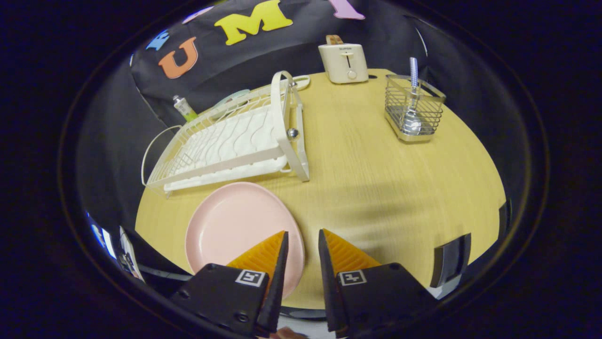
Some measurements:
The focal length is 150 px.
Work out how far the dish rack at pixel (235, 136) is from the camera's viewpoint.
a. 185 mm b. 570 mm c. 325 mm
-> c.
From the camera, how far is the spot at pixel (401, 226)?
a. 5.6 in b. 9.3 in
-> a.
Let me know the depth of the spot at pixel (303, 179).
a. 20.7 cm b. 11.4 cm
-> a.
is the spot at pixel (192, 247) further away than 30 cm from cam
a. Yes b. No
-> b.
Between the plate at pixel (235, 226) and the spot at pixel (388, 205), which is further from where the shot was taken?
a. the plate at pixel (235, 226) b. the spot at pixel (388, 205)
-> a.
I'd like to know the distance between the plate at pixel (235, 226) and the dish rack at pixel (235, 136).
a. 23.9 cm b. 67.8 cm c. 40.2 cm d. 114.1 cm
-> a.
